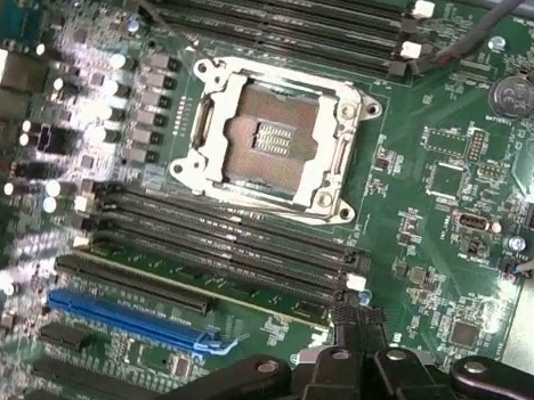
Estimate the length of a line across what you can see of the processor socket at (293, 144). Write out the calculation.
Actual span ≈ 8.4 cm
Edges: (194, 120), (349, 158)
Span in the image = √((349 - 194)² + (158 - 120)²) = 160 px
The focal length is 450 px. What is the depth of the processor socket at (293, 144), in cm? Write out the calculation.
Distance from the camera = focal length · actual span / span in the image = 450 · 8.4 / 160 = 23.6 cm
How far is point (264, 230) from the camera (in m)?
0.236
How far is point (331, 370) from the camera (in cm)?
9.9
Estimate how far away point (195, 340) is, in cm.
23.4
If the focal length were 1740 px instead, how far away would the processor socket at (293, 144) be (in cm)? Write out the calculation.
Distance from the camera = focal length · actual span / span in the image = 1740 · 8.4 / 160 = 91.3 cm
